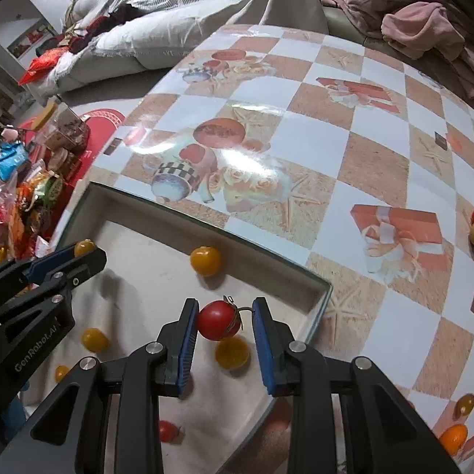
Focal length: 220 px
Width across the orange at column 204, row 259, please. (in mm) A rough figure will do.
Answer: Approximately 21 millimeters.
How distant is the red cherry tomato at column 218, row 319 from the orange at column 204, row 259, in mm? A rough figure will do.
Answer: Approximately 46 millimeters.
